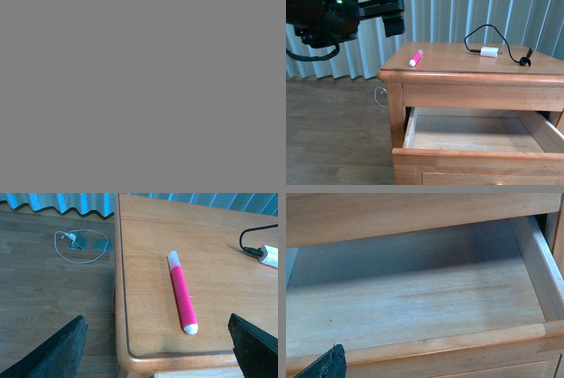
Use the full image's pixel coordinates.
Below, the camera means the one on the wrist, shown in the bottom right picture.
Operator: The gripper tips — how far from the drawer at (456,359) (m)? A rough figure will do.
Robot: 0.18m
